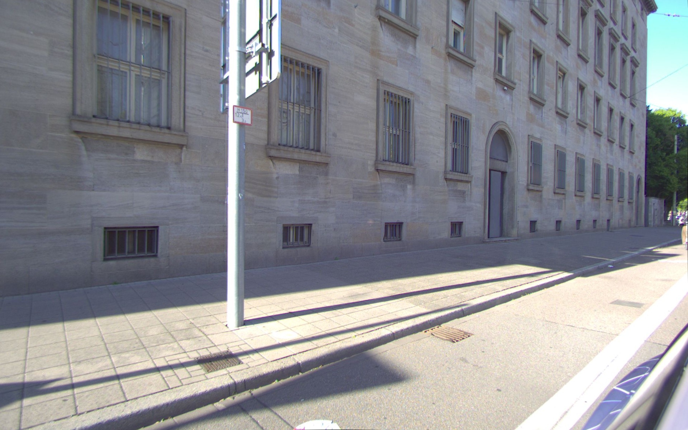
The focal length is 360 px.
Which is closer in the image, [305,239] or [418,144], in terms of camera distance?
[305,239]

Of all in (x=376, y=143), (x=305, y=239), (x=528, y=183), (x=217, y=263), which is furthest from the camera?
(x=528, y=183)

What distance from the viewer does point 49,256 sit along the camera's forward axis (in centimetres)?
532

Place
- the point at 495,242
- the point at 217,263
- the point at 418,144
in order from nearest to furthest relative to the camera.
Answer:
the point at 217,263 → the point at 418,144 → the point at 495,242

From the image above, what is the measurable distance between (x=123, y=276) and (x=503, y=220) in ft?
47.7

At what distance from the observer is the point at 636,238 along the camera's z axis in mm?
17860

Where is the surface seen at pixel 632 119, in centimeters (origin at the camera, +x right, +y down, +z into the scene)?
(2370, -716, 2879)

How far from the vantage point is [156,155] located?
622 cm

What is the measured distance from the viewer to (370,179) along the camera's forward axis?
9.66 metres

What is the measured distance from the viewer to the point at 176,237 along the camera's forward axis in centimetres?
647

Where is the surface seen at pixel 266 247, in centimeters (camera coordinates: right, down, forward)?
(-158, 75, 765)

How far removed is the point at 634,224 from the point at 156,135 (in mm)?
36511

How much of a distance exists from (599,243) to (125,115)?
17487 millimetres

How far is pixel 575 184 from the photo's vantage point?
66.5 feet

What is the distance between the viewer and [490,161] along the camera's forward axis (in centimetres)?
1444

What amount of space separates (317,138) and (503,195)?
10480 mm

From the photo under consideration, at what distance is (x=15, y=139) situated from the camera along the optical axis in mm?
5039

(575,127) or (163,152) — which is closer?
(163,152)

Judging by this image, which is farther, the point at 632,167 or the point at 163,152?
the point at 632,167

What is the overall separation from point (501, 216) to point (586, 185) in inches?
402

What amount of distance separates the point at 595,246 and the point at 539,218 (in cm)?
324

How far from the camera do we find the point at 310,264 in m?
7.99

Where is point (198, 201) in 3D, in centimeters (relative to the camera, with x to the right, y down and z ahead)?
(-266, -18, 673)
